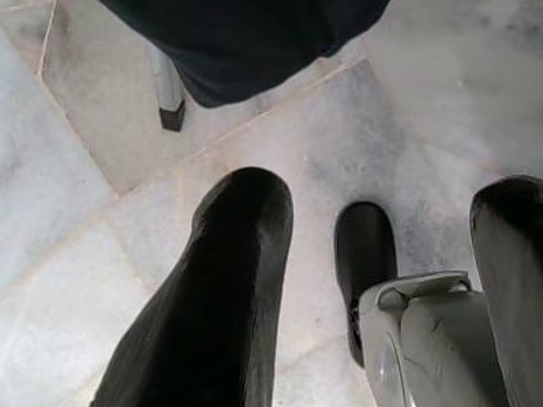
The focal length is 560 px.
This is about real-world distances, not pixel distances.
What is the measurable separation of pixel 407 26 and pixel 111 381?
627 mm

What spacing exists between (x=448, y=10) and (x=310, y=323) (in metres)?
0.406

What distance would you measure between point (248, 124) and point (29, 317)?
0.345 m

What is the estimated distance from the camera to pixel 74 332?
69.5 cm

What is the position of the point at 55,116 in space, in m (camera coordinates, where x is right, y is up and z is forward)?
(-0.249, 0.102, 0.676)

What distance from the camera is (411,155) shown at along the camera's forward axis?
2.104ft

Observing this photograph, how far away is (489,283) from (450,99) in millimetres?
579

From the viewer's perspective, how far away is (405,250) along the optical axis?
2.136ft

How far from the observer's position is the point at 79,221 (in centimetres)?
68.4

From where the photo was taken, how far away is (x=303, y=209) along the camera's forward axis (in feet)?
2.163

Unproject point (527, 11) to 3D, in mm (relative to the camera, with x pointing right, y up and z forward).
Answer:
(303, 228, 615)

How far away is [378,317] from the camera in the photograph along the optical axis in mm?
364

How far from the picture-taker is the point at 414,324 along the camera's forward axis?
27.5cm

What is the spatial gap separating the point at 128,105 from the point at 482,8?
0.431 m

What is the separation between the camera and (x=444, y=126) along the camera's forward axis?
24.98 inches

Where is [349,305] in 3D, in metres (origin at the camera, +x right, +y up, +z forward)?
(0.092, -0.117, 0.641)

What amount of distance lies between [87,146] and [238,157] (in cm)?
17.5

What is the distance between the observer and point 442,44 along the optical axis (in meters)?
0.628
